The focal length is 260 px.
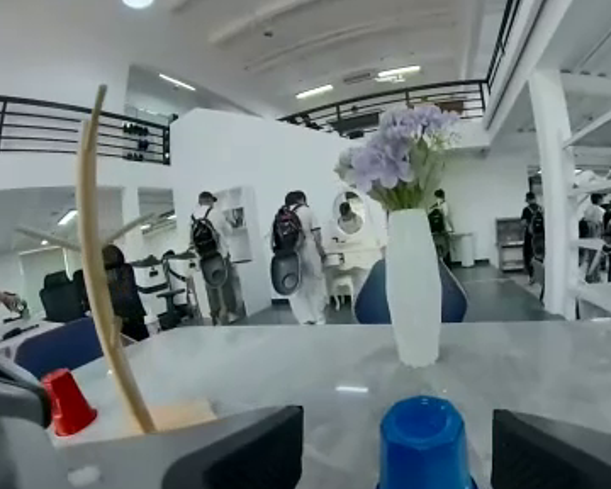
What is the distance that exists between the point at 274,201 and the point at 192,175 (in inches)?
68.71

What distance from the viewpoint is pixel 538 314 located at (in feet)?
5.58

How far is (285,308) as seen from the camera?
3.84 m

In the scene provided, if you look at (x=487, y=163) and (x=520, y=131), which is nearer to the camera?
(x=520, y=131)

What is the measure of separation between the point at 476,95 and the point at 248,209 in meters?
4.60

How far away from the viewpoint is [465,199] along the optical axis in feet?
14.73

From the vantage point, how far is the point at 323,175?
3.54 m

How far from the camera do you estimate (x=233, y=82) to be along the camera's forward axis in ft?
21.52

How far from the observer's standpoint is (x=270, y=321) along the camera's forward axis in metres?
3.27

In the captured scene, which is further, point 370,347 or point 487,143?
point 487,143

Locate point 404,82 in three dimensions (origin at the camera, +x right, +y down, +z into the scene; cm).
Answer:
(253.2, -484.2, 662.3)

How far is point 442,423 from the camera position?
103 mm

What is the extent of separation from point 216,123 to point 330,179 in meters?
2.32

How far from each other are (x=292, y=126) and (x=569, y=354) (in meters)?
4.01

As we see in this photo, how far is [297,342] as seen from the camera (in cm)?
48.5

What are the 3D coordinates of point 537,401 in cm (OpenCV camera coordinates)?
(21.9, 15.5, 15.1)

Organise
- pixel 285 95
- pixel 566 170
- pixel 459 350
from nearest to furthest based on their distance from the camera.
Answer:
pixel 459 350 < pixel 566 170 < pixel 285 95

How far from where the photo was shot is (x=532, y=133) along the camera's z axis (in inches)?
120.94

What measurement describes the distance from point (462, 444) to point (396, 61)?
8421 millimetres

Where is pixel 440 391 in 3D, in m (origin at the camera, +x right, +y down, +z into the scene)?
(0.142, 0.164, 0.226)

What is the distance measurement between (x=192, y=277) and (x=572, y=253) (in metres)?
4.82

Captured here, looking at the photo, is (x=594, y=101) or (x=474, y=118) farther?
(x=474, y=118)

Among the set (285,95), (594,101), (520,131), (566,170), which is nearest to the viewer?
(566,170)
